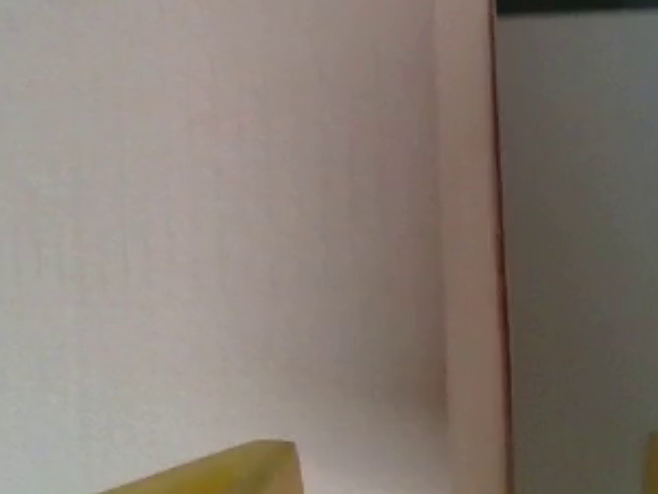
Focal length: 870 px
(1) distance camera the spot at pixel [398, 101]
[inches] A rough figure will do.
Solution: Maybe 4 in.
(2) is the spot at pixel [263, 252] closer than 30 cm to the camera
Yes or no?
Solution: Yes
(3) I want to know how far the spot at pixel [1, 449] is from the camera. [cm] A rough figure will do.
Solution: It's about 15 cm away.
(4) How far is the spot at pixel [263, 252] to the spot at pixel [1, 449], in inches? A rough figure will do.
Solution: Approximately 2 in.
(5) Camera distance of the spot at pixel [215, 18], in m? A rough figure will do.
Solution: Its depth is about 0.12 m.
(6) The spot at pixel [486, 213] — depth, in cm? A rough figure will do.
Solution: Looks like 11 cm.
